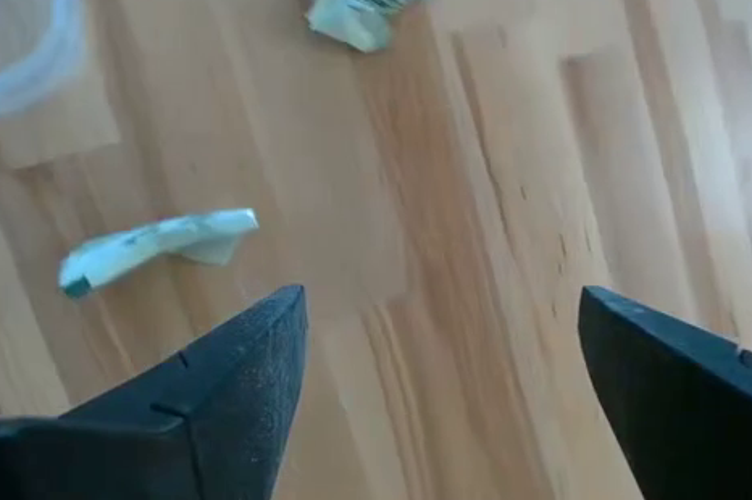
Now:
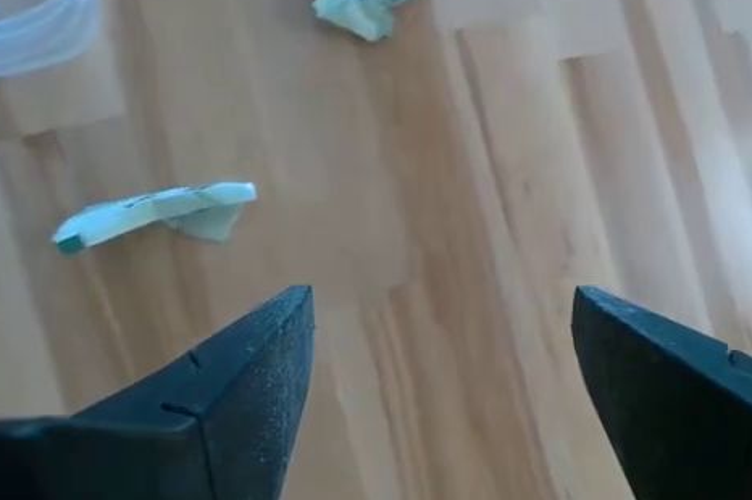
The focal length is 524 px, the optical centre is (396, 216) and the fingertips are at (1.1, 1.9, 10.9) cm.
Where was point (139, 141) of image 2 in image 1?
[135, 169]
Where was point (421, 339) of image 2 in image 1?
[421, 345]
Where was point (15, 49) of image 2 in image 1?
[3, 96]
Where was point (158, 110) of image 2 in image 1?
[153, 136]
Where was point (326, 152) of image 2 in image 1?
[325, 171]
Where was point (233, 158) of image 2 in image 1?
[232, 185]
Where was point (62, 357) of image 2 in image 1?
[76, 388]
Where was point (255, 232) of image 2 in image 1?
[259, 256]
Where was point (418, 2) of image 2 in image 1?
[414, 7]
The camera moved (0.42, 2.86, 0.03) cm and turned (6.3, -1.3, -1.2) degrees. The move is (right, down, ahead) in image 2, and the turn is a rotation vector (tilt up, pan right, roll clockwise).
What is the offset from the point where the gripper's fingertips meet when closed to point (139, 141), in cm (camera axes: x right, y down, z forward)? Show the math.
Match in image 1: (135, 169)
Lens distortion: small
With the camera's turn undone = (135, 169) rotated by (-6.3, 1.3, 1.2) degrees = (151, 222)
Parallax in y = 222 - 141 = 81 px
Pixels from centre = 222 - 216 = 6 px
Depth = (focal length × move down - pixels from centre × move ahead) / parallax = (524 × 2.86 - 6 × 0.03) / 81 = (1498.64 - 0.18) / 81 = 1498.46 / 81 = 18.5 cm
Right of the camera = (x - centre x) × depth / focal length = (139 - 396) × 18.5 / 524 = -9.1 cm
Down from the camera = (y - centre y) × depth / focal length = (141 - 216) × 18.5 / 524 = -2.6 cm
Offset = (right, down, depth) - fingertips = (-9.1, -2.6, 18.5) - (1.1, 1.9, 10.9) = (-10.2, -4.5, 7.6) cm
Between the fingers? no
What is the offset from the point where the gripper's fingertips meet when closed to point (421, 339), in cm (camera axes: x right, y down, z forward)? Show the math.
Match in image 1: (421, 345)
Lens distortion: small
With the camera's turn undone = (421, 345) rotated by (-6.3, 1.3, 1.2) degrees = (431, 409)
Parallax in y = 409 - 339 = 70 px
Pixels from centre = 409 - 216 = 193 px
Depth = (focal length × move down - pixels from centre × move ahead) / parallax = (524 × 2.86 - 193 × 0.03) / 70 = (1498.64 - 5.79) / 70 = 1492.85 / 70 = 21.3 cm
Right of the camera = (x - centre x) × depth / focal length = (421 - 396) × 21.3 / 524 = 1.0 cm
Down from the camera = (y - centre y) × depth / focal length = (339 - 216) × 21.3 / 524 = 5.0 cm
Offset = (right, down, depth) - fingertips = (1.0, 5.0, 21.3) - (1.1, 1.9, 10.9) = (-0.1, 3.1, 10.4) cm
Between the fingers? no
